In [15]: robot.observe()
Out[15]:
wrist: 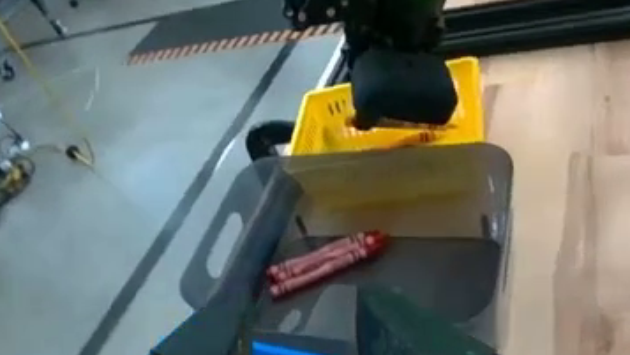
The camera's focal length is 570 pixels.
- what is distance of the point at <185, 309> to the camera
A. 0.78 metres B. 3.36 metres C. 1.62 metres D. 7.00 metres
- C. 1.62 metres
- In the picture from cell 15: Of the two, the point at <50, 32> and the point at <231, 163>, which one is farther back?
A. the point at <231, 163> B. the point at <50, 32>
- B. the point at <50, 32>
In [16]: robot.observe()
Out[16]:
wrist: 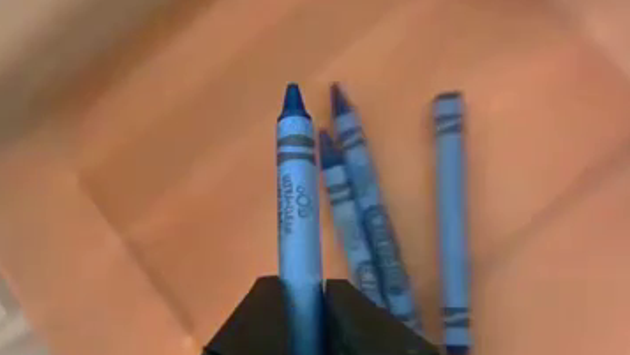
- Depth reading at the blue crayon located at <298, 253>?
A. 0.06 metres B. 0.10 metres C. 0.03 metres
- B. 0.10 metres
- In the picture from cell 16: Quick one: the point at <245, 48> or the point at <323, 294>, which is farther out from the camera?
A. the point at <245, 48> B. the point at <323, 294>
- A. the point at <245, 48>
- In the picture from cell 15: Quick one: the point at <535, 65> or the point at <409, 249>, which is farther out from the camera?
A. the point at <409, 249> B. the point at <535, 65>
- B. the point at <535, 65>
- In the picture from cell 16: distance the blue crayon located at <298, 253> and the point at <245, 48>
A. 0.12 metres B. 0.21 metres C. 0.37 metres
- A. 0.12 metres
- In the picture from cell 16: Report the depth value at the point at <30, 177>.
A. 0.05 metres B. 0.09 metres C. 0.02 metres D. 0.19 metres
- D. 0.19 metres
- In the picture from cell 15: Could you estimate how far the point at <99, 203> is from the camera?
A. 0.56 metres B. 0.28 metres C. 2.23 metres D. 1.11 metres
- C. 2.23 metres
